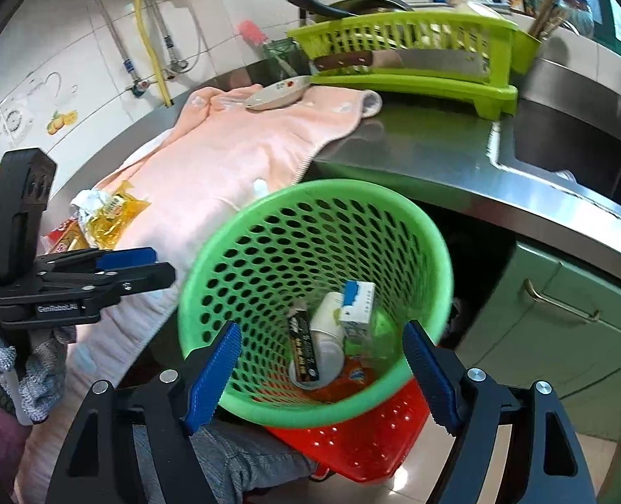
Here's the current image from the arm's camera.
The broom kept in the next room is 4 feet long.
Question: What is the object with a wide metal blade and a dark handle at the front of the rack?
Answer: A kitchen knife

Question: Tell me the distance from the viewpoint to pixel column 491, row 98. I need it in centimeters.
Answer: 27.2 centimeters.

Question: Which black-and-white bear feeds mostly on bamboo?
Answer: The giant panda

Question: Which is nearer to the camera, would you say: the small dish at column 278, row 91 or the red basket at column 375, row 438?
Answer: The red basket.

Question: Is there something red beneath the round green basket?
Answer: Yes, there is something red beneath the basket.

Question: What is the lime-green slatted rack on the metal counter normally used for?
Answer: Drying and holding dishes

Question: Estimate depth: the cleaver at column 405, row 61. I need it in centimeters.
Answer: 30.7 centimeters.

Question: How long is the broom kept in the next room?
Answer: 4 feet

